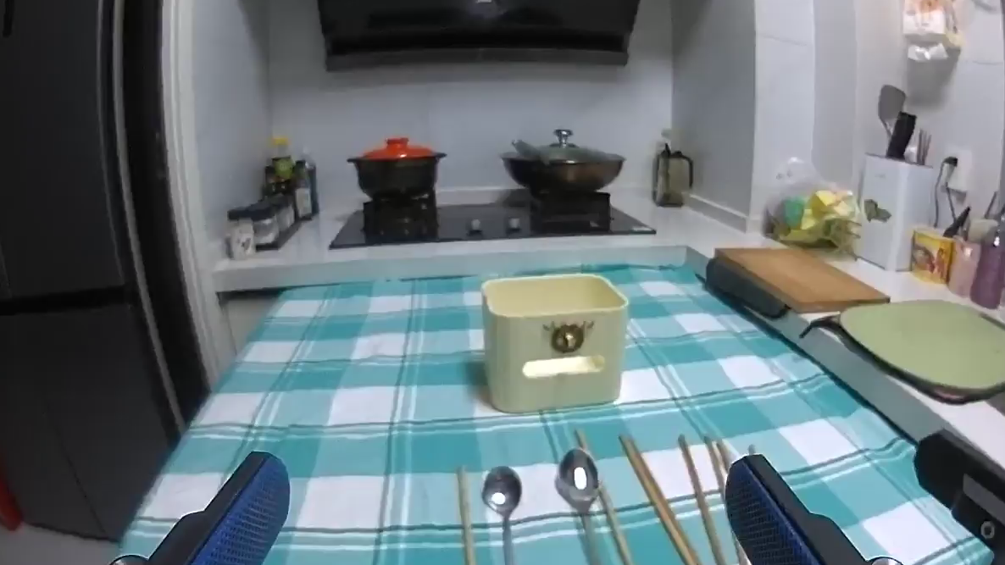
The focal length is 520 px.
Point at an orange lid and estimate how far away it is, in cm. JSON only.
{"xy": [397, 147], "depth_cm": 123.1}
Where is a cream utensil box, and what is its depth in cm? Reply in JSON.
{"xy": [552, 331], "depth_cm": 57.3}
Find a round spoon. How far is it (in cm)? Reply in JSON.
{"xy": [501, 491], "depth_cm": 46.0}
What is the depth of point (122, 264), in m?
0.886
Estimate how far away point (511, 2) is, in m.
1.229
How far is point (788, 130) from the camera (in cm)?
112.0
